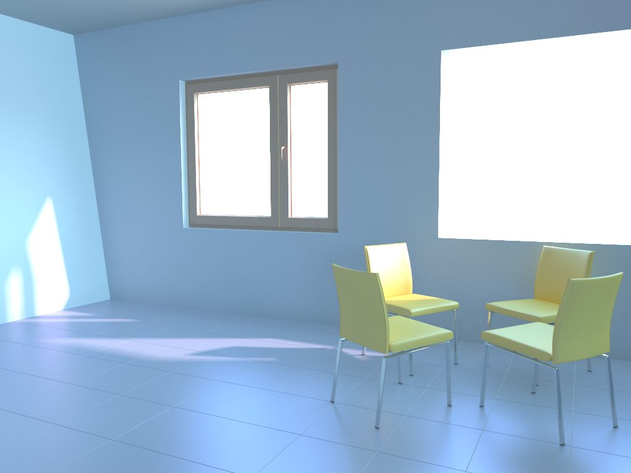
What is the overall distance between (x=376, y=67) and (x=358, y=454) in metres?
2.69

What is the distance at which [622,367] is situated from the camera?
3.23 metres

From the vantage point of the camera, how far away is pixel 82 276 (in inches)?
196

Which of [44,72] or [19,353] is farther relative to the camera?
[44,72]

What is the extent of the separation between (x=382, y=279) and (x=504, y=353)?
923 millimetres

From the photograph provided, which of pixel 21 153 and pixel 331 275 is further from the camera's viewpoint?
pixel 21 153

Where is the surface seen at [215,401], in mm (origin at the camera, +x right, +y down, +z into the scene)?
(-499, 830, 2742)

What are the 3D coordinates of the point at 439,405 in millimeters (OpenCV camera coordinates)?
(610, 831, 2684)

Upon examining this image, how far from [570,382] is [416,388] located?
2.82ft

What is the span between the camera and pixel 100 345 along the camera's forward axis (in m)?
3.71

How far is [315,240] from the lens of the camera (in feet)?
13.8

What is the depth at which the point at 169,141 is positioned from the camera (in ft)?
15.6

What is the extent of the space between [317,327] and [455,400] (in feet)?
5.18

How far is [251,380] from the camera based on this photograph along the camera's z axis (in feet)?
9.99

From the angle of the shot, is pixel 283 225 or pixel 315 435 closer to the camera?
pixel 315 435

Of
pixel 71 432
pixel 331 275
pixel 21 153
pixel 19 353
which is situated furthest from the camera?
pixel 21 153

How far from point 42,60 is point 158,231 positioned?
5.98 ft

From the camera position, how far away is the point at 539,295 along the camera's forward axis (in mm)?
3360

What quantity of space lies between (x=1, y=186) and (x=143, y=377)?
234 centimetres

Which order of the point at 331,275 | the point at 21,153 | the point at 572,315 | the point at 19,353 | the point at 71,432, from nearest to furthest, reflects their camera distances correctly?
the point at 572,315 < the point at 71,432 < the point at 19,353 < the point at 331,275 < the point at 21,153

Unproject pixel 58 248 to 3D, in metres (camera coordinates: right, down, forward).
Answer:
(-2.25, 0.11, 4.79)

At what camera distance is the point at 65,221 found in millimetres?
4876

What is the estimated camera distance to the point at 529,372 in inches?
124
